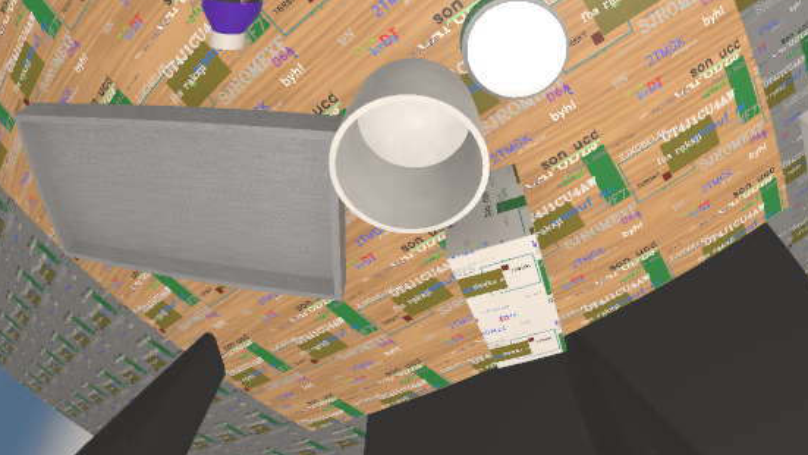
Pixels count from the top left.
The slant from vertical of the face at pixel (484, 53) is 90°.
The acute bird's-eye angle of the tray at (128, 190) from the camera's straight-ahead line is 90°.
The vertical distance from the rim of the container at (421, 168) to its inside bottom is 3.5 in.
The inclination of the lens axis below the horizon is 52°.
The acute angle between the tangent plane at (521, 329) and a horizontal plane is 0°.
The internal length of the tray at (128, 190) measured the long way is 14.7 in.
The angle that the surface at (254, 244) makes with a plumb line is 90°.
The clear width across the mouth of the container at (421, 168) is 4.2 in.
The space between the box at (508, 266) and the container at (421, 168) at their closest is 0.7 in.
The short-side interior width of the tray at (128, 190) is 7.4 in.
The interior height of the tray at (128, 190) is 1.0 in.
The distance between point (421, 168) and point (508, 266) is 5.0 in.
